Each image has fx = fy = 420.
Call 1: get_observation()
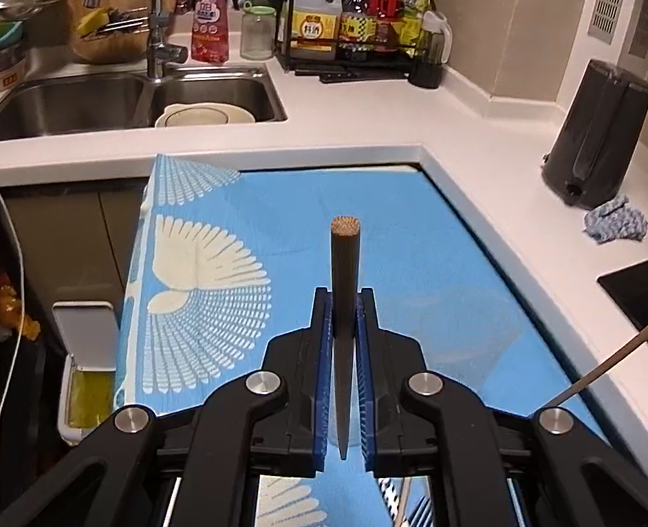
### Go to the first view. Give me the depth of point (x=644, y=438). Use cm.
Around 33.7 cm

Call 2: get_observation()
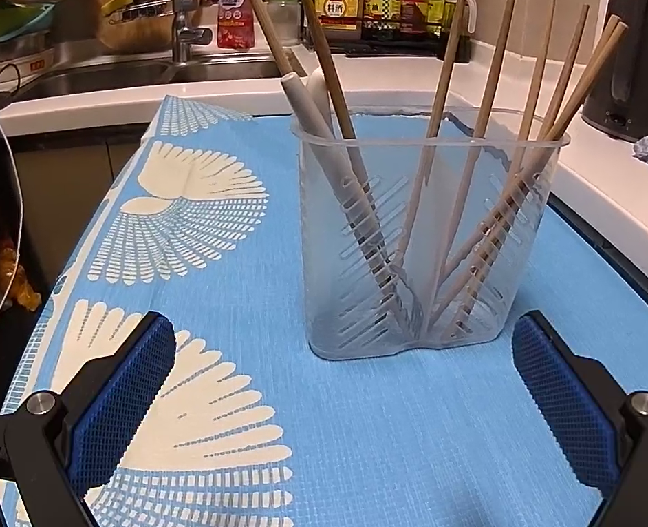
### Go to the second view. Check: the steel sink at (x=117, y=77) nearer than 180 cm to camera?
Yes

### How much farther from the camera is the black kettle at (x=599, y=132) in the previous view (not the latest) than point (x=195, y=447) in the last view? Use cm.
31.7 cm

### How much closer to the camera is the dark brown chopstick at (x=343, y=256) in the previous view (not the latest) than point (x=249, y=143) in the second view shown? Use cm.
42.6 cm

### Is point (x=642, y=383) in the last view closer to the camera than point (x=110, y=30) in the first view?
Yes

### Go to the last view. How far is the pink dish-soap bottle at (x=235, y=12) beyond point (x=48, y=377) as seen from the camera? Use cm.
Around 71.0 cm

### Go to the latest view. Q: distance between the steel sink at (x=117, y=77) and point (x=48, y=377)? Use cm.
Around 96.5 cm

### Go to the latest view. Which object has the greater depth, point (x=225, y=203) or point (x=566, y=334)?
Point (x=225, y=203)

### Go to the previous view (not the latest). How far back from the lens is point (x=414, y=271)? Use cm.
Around 57.4 cm

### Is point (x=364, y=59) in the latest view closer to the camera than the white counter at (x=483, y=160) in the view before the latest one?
No

